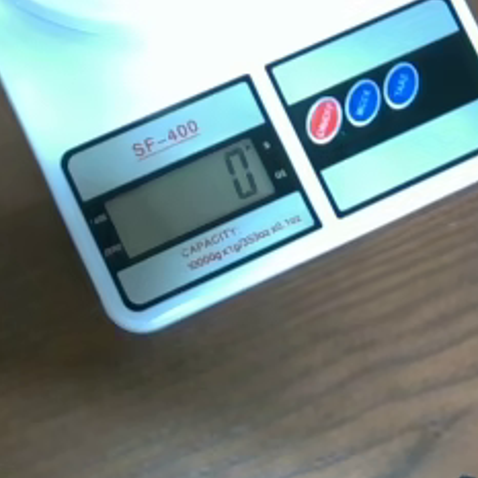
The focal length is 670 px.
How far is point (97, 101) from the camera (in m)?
0.213
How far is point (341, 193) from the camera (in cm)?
21.4
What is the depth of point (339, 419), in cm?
21.5
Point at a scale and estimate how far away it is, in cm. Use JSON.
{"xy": [255, 85], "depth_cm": 21.6}
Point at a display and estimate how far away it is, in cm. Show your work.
Position in the image: (218, 185)
Opposite edges: (116, 229), (263, 165)
Apparent size = √((263 − 116)² + (229 − 165)²) = 160 px
Physical size ≈ 5.1 cm
Depth = focal length × physical size ÷ apparent size = 670 × 5.1 ÷ 160 = 21.4 cm
